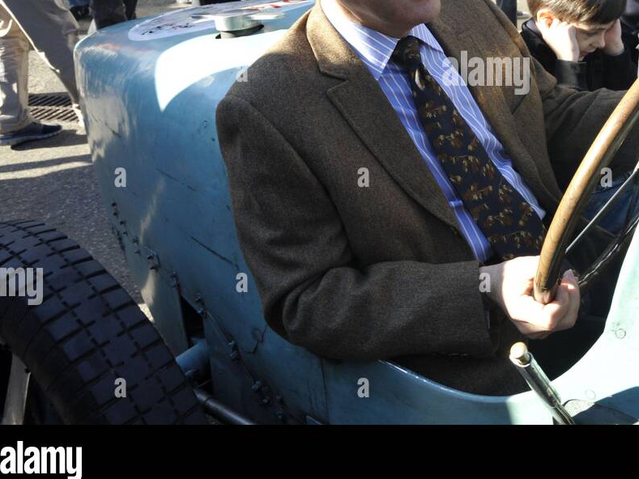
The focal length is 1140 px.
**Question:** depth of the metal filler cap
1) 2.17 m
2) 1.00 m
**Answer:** 1)

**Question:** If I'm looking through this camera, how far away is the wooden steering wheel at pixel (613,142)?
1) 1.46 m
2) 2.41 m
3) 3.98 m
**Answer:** 1)

